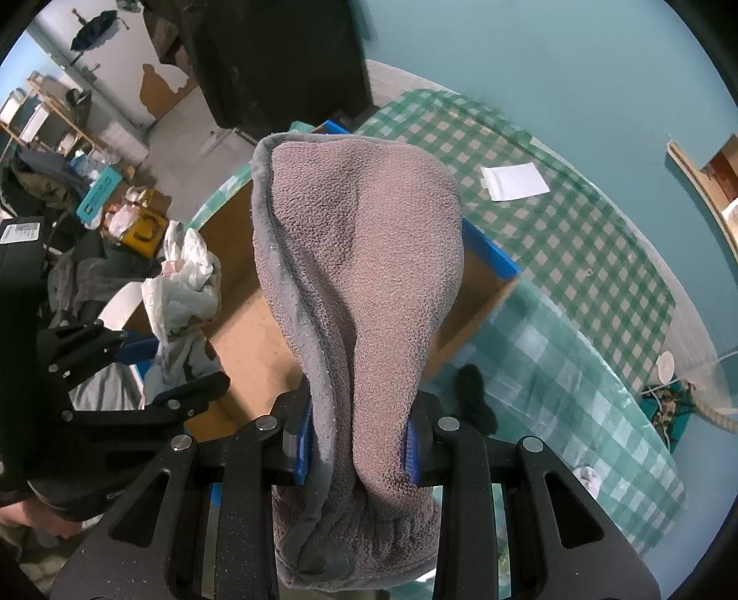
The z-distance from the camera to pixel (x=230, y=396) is 29.8 cm.
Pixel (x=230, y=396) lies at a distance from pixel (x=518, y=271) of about 31.7 cm.
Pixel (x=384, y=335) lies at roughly 9.6 cm from the camera.
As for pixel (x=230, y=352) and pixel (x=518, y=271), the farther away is pixel (x=230, y=352).
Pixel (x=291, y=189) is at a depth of 10.6 cm.
